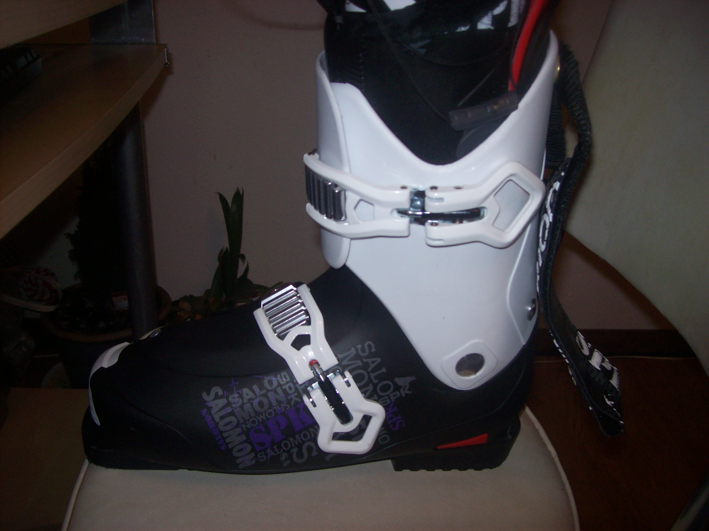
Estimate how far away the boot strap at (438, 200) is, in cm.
44.5
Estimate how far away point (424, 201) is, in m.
0.417
